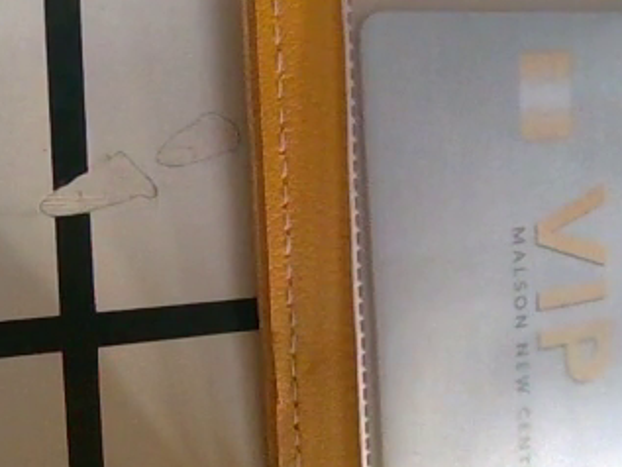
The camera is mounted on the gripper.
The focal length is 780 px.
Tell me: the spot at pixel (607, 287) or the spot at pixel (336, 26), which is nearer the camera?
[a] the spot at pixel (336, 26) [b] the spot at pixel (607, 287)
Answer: [a]
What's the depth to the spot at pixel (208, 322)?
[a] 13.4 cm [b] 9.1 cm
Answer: [b]
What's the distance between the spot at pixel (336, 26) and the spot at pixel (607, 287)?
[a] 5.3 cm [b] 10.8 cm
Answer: [a]
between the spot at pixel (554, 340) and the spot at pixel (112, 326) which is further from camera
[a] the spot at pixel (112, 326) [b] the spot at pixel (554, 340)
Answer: [b]
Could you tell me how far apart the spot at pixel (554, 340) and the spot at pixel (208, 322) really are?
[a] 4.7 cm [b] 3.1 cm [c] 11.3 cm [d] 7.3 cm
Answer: [a]
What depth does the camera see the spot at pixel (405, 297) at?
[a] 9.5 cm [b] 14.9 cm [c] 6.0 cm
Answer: [a]
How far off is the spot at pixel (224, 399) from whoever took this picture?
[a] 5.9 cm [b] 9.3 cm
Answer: [b]
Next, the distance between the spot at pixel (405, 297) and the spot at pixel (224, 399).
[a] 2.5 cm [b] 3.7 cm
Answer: [a]
